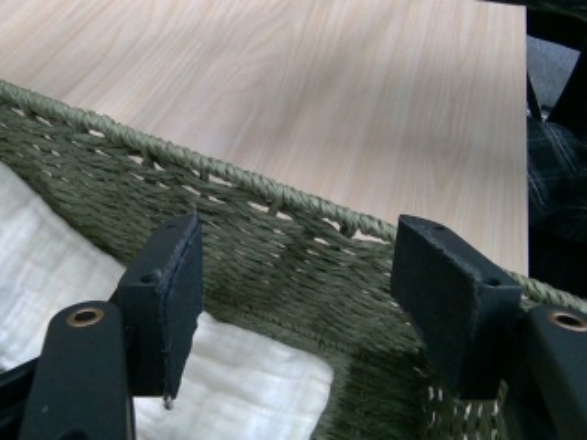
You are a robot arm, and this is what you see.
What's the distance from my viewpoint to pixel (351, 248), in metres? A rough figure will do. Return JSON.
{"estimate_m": 0.16}

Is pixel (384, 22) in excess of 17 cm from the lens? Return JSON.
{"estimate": true}

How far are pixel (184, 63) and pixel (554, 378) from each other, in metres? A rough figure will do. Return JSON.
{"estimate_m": 0.35}

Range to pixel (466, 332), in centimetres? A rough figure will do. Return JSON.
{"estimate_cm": 8}

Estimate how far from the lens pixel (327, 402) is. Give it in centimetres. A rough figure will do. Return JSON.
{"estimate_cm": 22}

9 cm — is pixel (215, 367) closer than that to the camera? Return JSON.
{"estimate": false}

